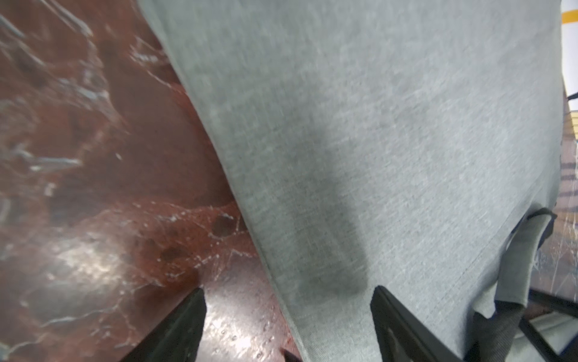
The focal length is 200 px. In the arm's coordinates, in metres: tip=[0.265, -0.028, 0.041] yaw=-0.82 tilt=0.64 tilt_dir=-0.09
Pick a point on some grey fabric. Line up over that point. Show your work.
Grey fabric: pixel (380, 115)
Where the gripper would land: (265, 268)
Offset right in the picture ≈ 0.043 m
Offset up in the picture ≈ 0.079 m
Picture right, in the arm's axes = (cos(yaw), sin(yaw)) = (cos(-0.82), sin(-0.82)) = (0.682, -0.731)
Picture up, in the arm's axes = (-sin(yaw), cos(yaw)) = (0.731, 0.682)
Move = offset right × picture right + offset up × picture up = 0.043 × (0.682, -0.731) + 0.079 × (0.731, 0.682) = (0.087, 0.022) m
Goal = tip + move = (0.265, -0.028) + (0.087, 0.022) = (0.352, -0.006) m
Length of the move = √(0.087² + 0.022²) = 0.090 m
Lined up before moving (within 0.02 m)? 0.090 ≥ 0.02, so no
